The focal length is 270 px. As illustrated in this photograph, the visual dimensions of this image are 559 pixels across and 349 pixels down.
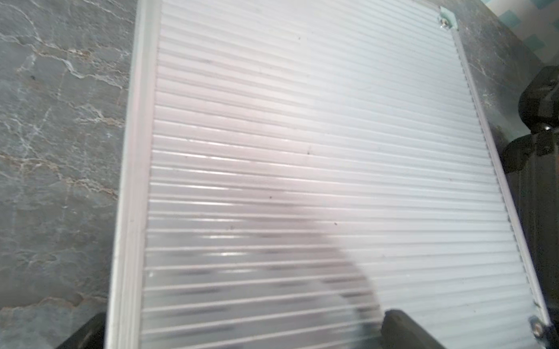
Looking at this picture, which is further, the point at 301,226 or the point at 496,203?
the point at 496,203

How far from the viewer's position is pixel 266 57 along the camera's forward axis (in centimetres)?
12.0

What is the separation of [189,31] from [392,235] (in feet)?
0.388

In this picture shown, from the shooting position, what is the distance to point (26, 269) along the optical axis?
10.5cm

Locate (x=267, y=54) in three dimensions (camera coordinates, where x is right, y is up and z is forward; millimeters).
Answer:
(-6, 50, 121)

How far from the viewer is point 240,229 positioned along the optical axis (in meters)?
0.093

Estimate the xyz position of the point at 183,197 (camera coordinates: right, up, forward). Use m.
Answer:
(-0.033, -0.007, 0.087)

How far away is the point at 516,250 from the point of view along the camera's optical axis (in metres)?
0.161

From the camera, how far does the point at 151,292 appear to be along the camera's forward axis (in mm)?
75

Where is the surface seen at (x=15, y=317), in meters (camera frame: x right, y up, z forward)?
(-0.112, -0.057, 0.100)

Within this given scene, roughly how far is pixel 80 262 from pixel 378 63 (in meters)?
0.178

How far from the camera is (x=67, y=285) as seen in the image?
11.1 cm

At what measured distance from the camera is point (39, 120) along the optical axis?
121 millimetres

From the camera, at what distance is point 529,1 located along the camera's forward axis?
0.438 metres

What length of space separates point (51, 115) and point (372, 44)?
6.83 inches

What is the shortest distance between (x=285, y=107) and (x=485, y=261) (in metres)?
0.124

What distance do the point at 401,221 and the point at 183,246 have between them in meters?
0.097

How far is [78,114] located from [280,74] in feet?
0.354

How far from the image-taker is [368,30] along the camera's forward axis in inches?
6.17

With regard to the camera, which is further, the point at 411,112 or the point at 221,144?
the point at 411,112

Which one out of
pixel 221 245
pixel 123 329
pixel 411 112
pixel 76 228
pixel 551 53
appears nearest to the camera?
pixel 123 329

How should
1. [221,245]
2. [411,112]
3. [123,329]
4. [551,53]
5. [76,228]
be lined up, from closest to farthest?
[123,329] → [221,245] → [76,228] → [411,112] → [551,53]

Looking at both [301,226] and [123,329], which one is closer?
[123,329]
